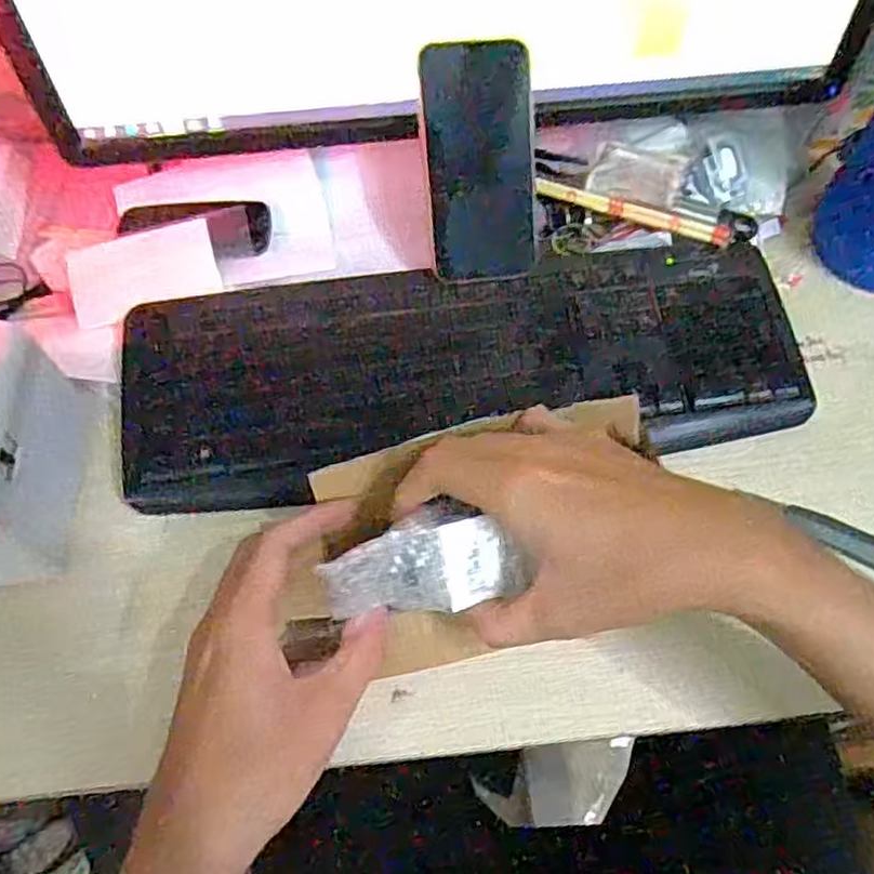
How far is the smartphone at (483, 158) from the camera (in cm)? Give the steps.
Opposite edges: (473, 40), (485, 279)
Physical size parallel to the image plane: about 15.9 cm
Size in the image = sqrt((485 - 473)^2 + (279 - 40)^2) = 239 px
Focal length: about 720 px
Distance from the camera = focal length * physical size / size in the image = 720 * 15.9 / 239 = 47.9 cm
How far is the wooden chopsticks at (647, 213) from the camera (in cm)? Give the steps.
Opposite edges: (534, 185), (735, 238)
Physical size parallel to the image plane: about 15.4 cm
Size in the image = sqrt((735 - 534)^2 + (238 - 185)^2) = 208 px
Distance from the camera = focal length * physical size / size in the image = 720 * 15.4 / 208 = 53.3 cm
